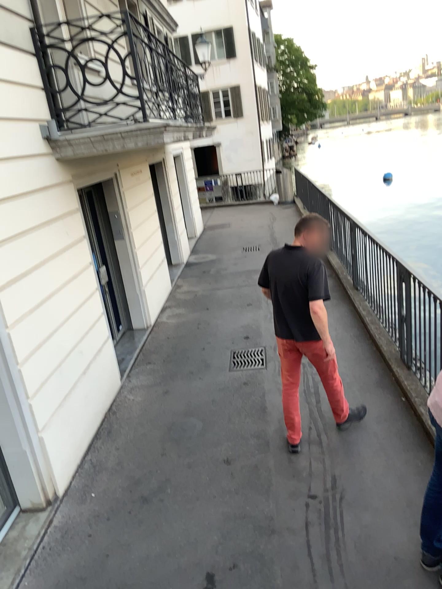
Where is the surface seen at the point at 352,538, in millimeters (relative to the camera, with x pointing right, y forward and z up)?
(792, 2977, -1493)

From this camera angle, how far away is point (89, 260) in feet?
16.2

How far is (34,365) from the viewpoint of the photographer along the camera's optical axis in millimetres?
3539

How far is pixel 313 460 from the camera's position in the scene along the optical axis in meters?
3.70

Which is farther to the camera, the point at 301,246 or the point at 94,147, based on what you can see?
the point at 94,147

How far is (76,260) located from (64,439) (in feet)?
5.31

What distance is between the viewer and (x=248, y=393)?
191 inches

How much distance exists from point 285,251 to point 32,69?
8.51 feet

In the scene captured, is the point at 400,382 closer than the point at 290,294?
No

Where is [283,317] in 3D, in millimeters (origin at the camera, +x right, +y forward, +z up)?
(441, 3529, -178)

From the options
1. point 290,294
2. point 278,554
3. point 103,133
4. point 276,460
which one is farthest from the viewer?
point 103,133

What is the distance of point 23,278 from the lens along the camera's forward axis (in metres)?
3.52

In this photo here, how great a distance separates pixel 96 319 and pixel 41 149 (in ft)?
5.58

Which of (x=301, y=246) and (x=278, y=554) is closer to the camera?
(x=278, y=554)

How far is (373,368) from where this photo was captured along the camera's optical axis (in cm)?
488

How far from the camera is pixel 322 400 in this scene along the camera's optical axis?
4.25 metres

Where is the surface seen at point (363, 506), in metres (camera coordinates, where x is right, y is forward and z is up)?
(0.93, 3.20, -1.40)

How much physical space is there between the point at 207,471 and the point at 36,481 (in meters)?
1.24

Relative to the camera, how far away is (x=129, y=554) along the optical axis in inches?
122

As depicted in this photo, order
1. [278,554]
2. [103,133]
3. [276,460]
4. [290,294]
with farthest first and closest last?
1. [103,133]
2. [276,460]
3. [290,294]
4. [278,554]

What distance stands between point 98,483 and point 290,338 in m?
1.85

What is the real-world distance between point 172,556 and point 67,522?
88cm

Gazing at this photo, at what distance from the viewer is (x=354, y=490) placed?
335 centimetres
